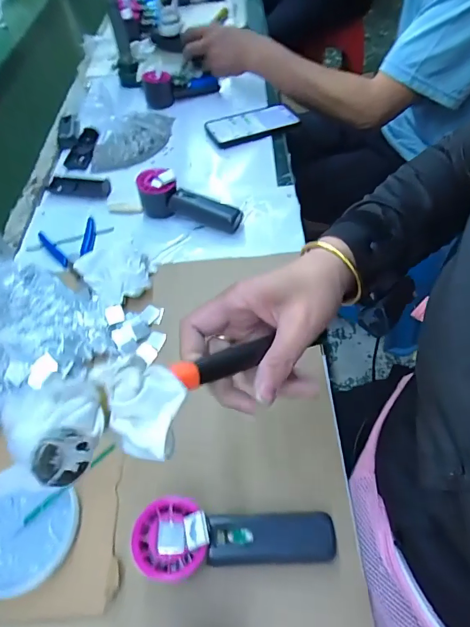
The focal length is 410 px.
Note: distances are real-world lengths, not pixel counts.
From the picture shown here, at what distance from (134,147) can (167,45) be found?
302 mm

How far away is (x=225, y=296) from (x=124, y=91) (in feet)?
2.583

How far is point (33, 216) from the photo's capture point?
2.196ft

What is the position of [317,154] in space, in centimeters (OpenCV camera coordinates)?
(18.3, -35.3, 91.4)

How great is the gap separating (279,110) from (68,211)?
0.430 metres

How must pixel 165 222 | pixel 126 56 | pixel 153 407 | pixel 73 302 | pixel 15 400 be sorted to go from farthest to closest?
pixel 126 56 → pixel 165 222 → pixel 73 302 → pixel 15 400 → pixel 153 407

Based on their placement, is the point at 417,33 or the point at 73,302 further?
the point at 417,33

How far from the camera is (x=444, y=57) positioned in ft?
2.131

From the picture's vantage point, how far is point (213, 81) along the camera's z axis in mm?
841

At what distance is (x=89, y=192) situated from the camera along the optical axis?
656 mm

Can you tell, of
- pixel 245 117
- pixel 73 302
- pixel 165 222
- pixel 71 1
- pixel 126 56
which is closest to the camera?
pixel 73 302

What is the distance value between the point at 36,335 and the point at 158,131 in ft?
1.576

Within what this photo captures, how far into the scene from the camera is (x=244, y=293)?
29.6cm

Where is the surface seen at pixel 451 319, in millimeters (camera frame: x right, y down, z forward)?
(125, 3, 237)

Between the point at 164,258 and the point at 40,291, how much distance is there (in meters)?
0.162

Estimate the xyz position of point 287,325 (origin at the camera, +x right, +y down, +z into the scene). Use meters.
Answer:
(0.036, 0.008, 0.287)

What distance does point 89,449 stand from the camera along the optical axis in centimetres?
17.4

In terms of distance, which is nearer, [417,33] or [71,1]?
[417,33]

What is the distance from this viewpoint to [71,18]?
1980 millimetres

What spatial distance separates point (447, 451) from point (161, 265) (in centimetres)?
41.6

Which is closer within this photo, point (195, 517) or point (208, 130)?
point (195, 517)

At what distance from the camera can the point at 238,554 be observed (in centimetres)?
31.8

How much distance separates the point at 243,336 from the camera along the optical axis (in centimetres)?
31.5
